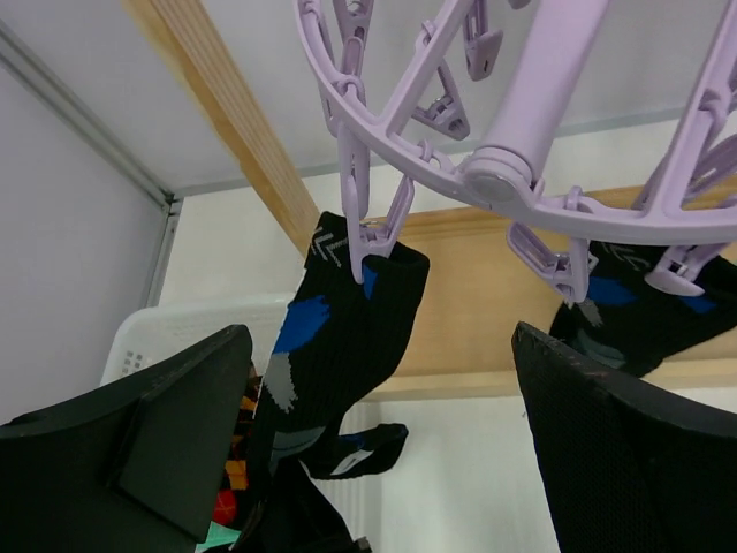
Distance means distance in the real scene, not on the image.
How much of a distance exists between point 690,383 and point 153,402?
529 mm

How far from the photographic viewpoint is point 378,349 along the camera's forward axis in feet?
0.888

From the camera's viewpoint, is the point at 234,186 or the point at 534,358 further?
the point at 234,186

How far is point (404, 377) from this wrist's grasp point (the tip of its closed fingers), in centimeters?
41.5

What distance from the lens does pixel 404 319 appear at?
26.9cm

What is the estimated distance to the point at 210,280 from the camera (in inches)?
27.30

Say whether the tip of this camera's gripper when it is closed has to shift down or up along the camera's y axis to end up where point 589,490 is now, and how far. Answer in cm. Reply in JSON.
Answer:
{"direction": "down", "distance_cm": 2.5}

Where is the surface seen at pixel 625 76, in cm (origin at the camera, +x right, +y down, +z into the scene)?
(34.2, -27.3, 60.5)

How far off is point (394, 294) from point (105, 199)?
64.3cm

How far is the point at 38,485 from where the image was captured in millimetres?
61

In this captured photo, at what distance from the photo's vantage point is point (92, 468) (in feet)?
0.233

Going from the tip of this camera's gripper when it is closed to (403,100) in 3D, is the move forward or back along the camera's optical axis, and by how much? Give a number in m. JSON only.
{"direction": "forward", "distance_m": 0.061}

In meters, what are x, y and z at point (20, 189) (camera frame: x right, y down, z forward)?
(-0.458, -0.113, 0.575)

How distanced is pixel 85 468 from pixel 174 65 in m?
0.235

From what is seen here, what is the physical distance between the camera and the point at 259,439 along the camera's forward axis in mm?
289

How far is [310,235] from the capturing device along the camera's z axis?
40.4 centimetres

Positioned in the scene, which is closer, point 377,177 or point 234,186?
point 377,177

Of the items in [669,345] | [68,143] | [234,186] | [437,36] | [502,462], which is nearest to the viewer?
[437,36]

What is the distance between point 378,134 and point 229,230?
0.580 meters

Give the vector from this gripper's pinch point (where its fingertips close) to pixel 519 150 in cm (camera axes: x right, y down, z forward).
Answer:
(5.6, -6.9, 2.5)

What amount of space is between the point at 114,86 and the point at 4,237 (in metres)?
0.250

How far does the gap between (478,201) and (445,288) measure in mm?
404

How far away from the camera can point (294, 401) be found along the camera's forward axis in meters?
0.275

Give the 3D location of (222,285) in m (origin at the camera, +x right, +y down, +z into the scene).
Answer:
(-0.231, 0.012, 0.685)

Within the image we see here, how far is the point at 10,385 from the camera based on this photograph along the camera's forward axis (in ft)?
1.771

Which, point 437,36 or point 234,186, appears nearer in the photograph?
point 437,36

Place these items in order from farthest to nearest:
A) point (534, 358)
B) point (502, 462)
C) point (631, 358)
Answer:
point (502, 462) → point (631, 358) → point (534, 358)
